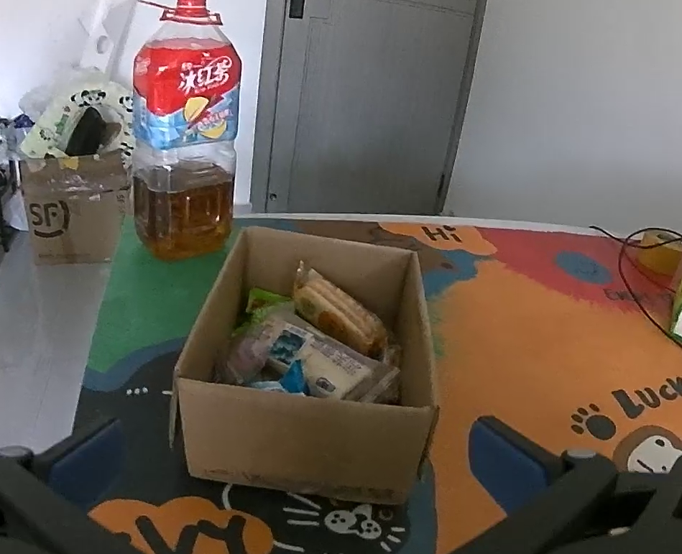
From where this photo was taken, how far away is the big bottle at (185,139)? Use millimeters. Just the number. 521
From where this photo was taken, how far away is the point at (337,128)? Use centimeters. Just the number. 215.6
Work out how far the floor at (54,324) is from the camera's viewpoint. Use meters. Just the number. 1.536
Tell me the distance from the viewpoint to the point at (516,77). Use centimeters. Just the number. 183.0
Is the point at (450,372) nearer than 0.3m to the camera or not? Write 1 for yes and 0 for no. 0
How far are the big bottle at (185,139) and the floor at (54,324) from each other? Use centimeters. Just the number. 130.1
